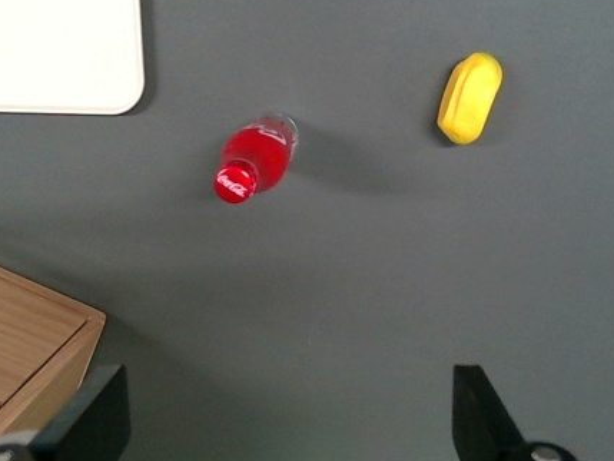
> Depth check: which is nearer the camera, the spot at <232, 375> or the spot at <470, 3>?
In the depth comparison of the spot at <232, 375> and the spot at <470, 3>, the closer one is the spot at <470, 3>.
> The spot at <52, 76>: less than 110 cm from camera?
Yes.
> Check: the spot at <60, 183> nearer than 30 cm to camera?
No.
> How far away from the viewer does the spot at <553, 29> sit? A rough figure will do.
The spot at <553, 29> has a depth from the camera of 49 cm.
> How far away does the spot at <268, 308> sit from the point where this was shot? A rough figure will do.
The spot at <268, 308> is at a depth of 59 cm.
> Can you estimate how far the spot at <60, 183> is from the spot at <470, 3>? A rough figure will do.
In the real scene, the spot at <470, 3> and the spot at <60, 183> are separated by 44 cm, point to point.
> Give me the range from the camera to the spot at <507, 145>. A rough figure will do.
The image puts the spot at <507, 145> at a depth of 53 cm.
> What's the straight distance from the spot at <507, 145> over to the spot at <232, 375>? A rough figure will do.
As the crow flies, the spot at <507, 145> to the spot at <232, 375> is 38 cm.
